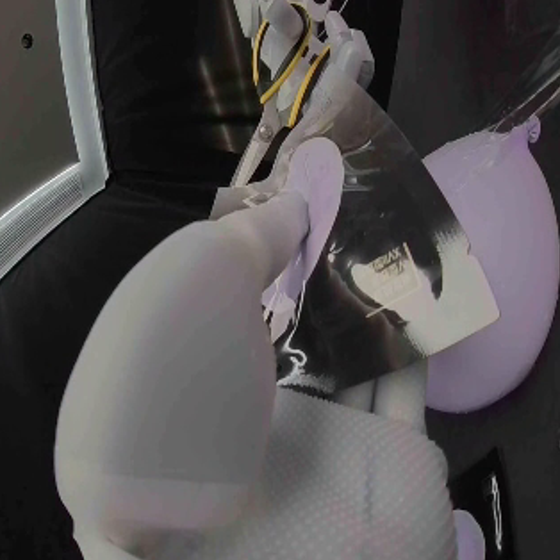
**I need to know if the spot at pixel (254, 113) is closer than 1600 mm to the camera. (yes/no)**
Yes.

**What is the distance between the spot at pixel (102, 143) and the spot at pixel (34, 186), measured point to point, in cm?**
56.4 cm.

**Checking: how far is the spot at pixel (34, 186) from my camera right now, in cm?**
86.2 cm.

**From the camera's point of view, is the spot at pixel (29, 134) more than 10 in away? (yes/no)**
Yes.

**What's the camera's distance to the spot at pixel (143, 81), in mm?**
1064 mm.

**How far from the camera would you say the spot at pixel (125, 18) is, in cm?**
86.4 cm.

